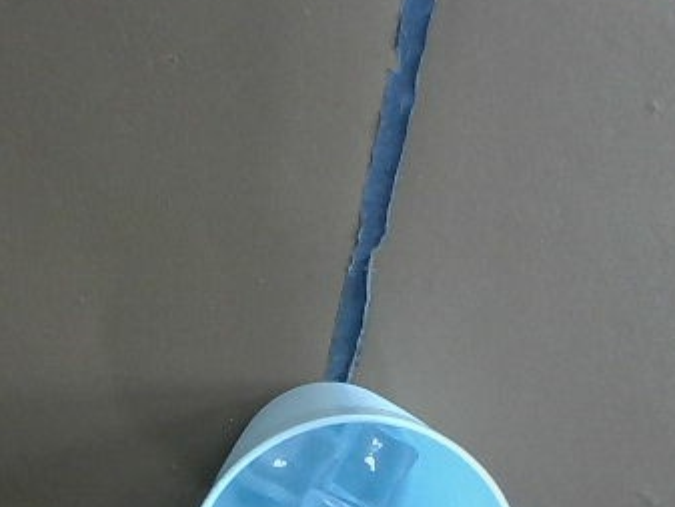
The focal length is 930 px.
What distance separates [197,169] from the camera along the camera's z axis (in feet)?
0.919

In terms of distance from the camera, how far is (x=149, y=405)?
0.284 meters

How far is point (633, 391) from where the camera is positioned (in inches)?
11.67

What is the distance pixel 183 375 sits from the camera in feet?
0.933

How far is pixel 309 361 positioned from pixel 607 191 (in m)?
0.107

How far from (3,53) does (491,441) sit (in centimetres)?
18.9

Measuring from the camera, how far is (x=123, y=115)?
0.277 meters

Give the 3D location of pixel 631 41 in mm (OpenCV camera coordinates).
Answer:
(91, -66, 288)

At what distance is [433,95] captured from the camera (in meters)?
0.284

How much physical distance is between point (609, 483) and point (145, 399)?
14.9 centimetres

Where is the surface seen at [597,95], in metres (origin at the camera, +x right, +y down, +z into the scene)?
(0.081, -0.049, 0.288)

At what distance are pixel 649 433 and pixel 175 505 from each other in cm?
15.2

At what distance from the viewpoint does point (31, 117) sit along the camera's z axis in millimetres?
275

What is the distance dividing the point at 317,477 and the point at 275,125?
107 mm

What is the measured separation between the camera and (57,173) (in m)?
0.277

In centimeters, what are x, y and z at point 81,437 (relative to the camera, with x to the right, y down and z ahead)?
(-7.7, 5.6, 28.3)

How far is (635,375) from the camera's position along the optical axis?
0.296 meters

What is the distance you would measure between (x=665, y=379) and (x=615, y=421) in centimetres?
2.1
